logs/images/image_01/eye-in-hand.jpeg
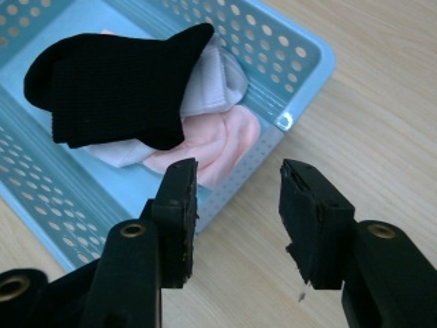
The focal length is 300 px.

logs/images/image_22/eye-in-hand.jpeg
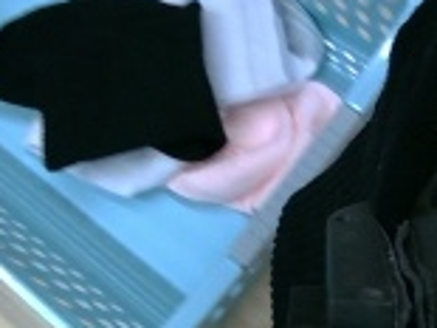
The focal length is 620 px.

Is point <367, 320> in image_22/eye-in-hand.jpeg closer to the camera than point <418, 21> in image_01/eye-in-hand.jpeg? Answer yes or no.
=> Yes
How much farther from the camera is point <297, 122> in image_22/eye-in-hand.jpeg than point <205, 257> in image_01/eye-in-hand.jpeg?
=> 8.7cm
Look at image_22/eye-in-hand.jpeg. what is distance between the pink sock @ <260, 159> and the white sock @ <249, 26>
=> 7.5cm
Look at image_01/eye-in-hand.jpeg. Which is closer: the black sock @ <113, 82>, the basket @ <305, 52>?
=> The basket
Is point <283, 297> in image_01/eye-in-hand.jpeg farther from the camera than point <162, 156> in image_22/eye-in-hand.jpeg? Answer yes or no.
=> No
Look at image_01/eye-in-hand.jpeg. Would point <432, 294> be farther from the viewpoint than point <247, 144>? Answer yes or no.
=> No
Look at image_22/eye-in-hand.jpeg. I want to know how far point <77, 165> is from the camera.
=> 36.2cm
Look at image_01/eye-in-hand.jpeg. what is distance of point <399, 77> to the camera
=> 27.1cm
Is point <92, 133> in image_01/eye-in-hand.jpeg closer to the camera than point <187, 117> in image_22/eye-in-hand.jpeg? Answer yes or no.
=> Yes
